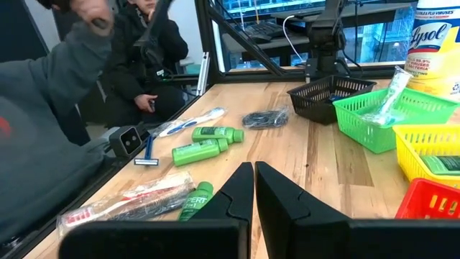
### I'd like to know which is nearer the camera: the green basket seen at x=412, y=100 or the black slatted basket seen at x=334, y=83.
The green basket.

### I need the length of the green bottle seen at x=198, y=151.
Roughly 9.9 centimeters.

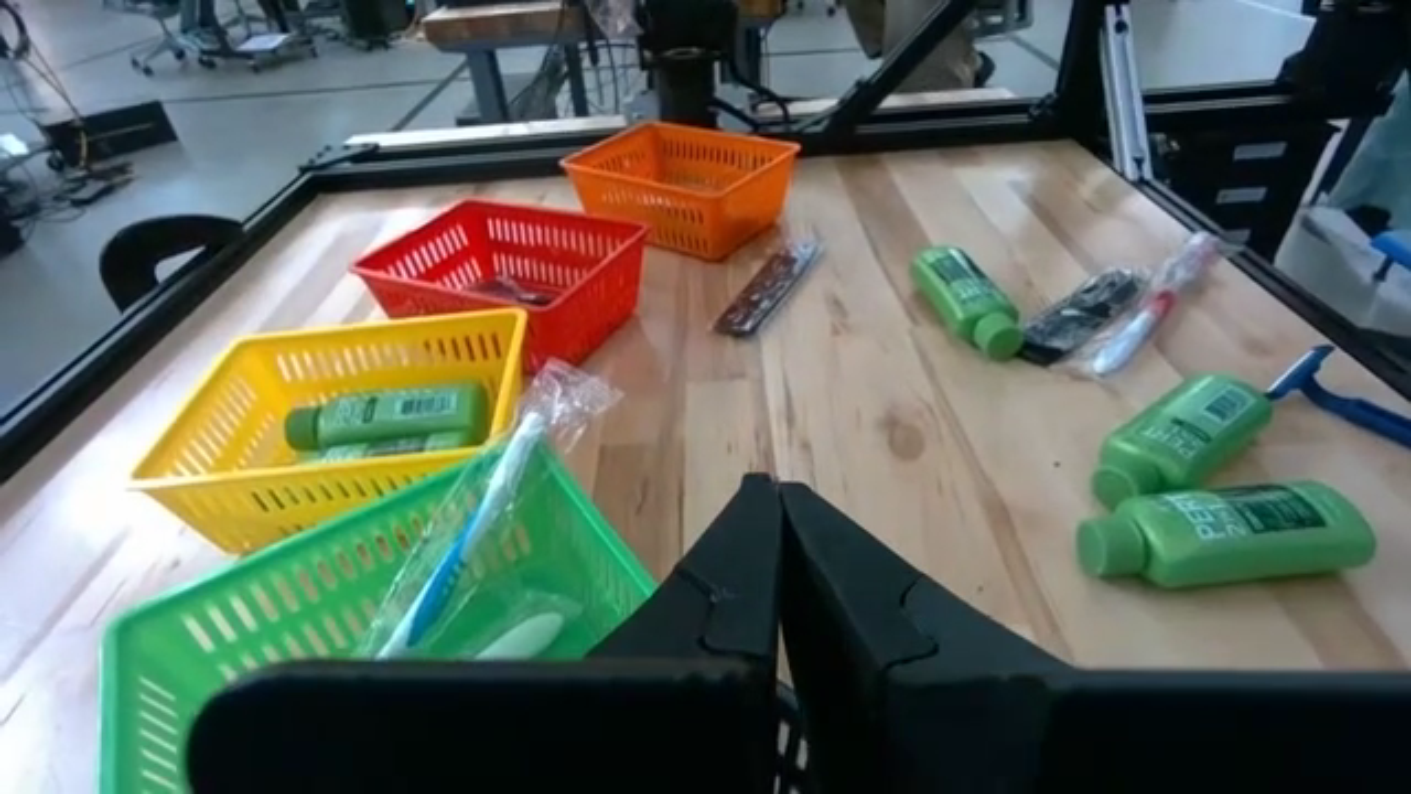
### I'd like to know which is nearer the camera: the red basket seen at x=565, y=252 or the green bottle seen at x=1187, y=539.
The green bottle.

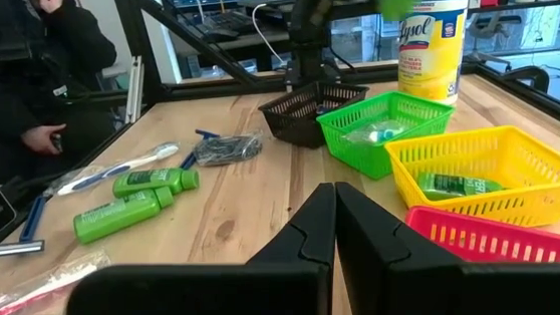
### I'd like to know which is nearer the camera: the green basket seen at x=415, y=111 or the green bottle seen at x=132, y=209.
The green bottle.

